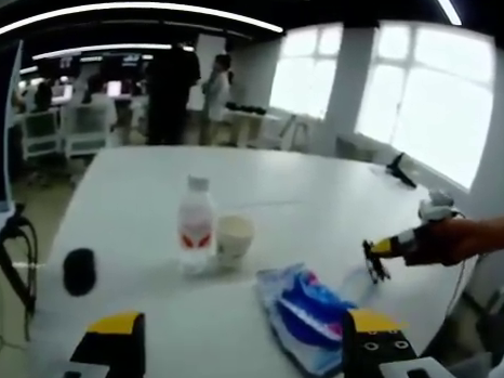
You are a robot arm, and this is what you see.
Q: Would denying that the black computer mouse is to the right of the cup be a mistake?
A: No.
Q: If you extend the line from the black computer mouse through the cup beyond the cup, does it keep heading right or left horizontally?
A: Right.
